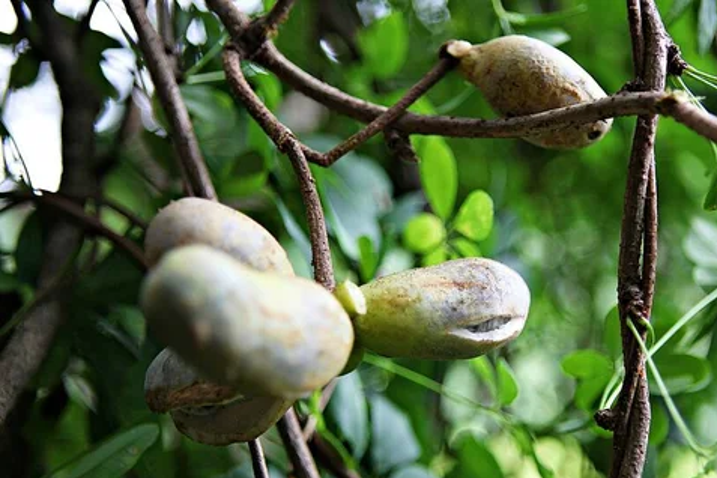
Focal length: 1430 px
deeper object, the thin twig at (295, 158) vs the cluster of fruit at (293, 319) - the thin twig
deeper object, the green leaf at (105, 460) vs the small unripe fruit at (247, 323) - the green leaf
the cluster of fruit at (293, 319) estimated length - 0.12 m
